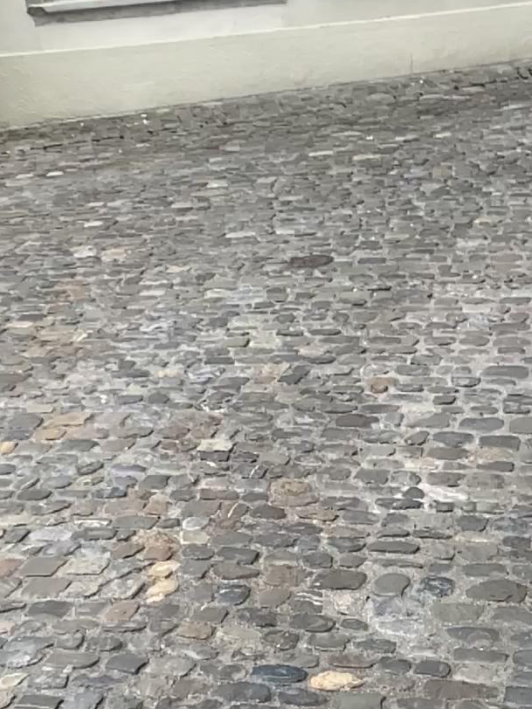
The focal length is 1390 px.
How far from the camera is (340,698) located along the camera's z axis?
2.72 meters

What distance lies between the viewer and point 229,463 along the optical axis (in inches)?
151

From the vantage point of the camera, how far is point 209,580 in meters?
3.23

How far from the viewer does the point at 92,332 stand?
5.00 meters

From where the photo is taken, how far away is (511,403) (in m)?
4.01

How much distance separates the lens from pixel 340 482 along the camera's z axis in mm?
3662

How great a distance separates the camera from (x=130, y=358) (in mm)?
4683
